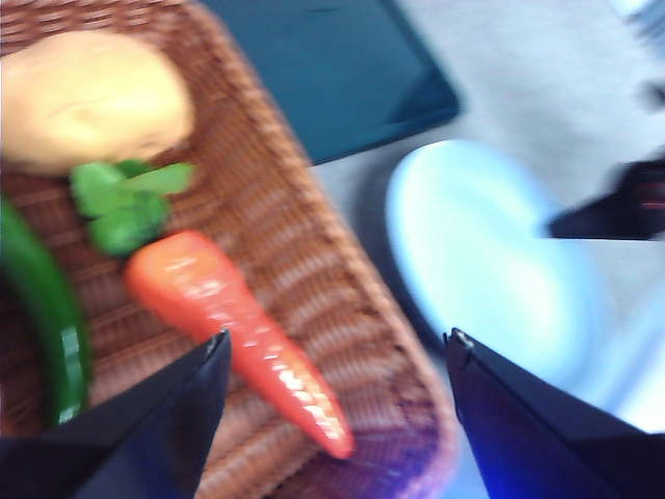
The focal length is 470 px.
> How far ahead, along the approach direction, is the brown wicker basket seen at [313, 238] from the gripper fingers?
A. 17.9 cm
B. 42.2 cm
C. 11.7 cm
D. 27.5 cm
C
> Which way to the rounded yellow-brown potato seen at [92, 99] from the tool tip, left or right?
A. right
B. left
B
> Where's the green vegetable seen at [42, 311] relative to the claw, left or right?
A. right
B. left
B
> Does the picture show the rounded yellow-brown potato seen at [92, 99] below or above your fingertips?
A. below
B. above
B
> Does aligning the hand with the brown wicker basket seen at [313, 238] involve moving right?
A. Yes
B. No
B
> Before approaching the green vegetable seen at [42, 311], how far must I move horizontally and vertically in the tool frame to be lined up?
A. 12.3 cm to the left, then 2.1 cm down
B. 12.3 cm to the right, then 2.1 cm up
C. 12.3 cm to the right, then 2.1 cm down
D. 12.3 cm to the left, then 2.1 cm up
A
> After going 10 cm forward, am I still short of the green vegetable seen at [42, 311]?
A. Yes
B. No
B
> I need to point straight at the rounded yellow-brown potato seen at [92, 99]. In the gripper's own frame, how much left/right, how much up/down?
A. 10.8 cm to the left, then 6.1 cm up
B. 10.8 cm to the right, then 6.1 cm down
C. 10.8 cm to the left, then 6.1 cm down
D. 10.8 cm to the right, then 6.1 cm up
A
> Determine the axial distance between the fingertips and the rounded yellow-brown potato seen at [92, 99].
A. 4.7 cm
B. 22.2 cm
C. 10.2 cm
C
